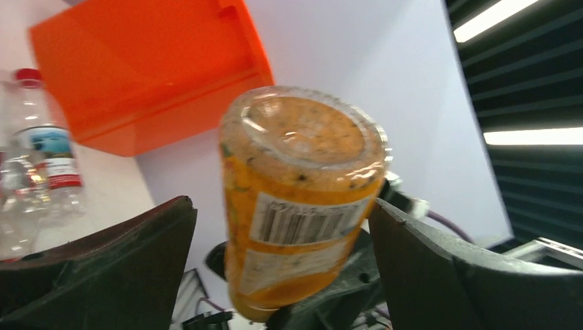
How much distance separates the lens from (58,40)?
0.519m

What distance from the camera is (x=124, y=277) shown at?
0.286 feet

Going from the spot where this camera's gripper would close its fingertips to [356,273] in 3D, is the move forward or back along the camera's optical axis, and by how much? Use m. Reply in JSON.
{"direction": "forward", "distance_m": 0.048}

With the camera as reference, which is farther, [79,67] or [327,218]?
[79,67]

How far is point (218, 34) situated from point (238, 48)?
4.3 centimetres

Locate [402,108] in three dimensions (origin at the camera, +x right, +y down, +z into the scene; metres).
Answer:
(0.308, -0.163, 0.810)

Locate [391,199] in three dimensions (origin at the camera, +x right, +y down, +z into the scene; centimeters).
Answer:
(8.6, 2.6, 25.1)

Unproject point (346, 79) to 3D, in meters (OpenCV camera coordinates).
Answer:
(0.153, -0.240, 0.798)

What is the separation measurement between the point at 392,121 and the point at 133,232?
2.629 feet

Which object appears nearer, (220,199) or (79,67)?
(79,67)

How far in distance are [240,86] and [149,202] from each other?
15.34 inches

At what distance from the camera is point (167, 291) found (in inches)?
4.60

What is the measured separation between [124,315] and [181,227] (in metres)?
0.047

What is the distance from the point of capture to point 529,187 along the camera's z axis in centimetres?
253.6

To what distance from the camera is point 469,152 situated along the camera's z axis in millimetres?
826

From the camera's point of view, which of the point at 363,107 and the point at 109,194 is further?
the point at 363,107

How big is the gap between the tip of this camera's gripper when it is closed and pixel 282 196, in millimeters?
54

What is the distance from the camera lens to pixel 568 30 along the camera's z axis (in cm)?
185.6

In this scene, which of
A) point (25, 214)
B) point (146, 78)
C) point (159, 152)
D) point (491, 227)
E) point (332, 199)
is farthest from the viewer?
point (491, 227)

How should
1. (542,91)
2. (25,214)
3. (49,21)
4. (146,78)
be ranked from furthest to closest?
(542,91) → (49,21) → (146,78) → (25,214)

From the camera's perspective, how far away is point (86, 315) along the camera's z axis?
7.2 centimetres

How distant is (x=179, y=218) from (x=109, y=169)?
583 millimetres

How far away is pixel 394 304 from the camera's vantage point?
0.110 meters

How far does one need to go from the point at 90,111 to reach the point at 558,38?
8.670 ft

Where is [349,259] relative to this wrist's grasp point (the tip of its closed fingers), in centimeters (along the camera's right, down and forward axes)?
(4.7, 4.6, 5.7)

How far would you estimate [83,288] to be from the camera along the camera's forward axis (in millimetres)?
70

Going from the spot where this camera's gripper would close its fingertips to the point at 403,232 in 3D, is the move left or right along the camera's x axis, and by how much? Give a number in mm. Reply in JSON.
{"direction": "right", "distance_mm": 44}
